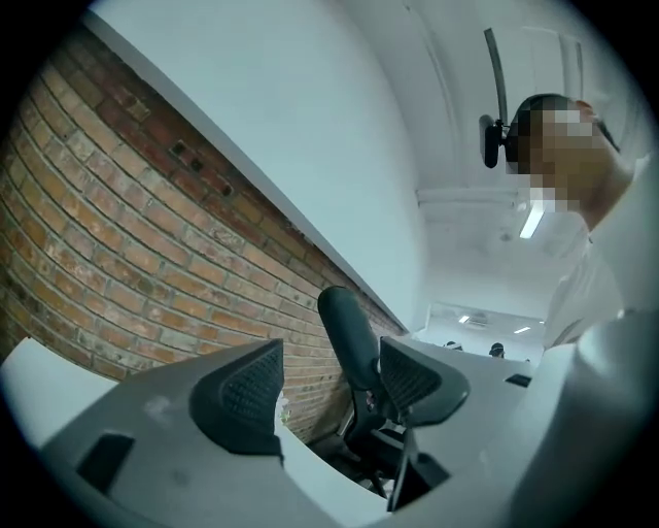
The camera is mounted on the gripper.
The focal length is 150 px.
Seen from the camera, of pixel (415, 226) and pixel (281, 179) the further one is pixel (415, 226).
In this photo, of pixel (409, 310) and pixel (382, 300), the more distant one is pixel (409, 310).
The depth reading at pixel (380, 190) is 864mm.
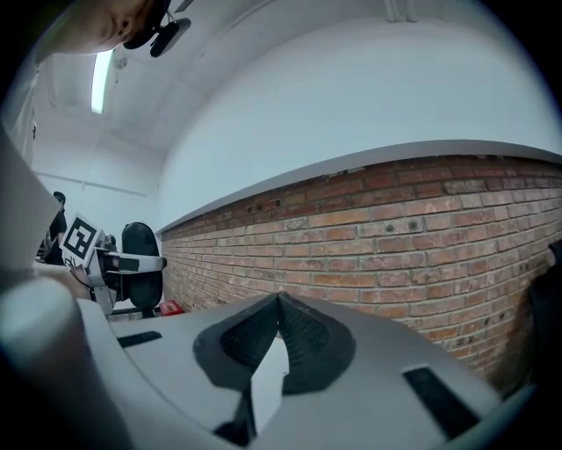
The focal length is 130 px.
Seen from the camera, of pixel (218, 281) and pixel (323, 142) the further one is pixel (218, 281).
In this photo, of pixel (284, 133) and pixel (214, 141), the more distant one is pixel (214, 141).
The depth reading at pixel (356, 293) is 412mm.
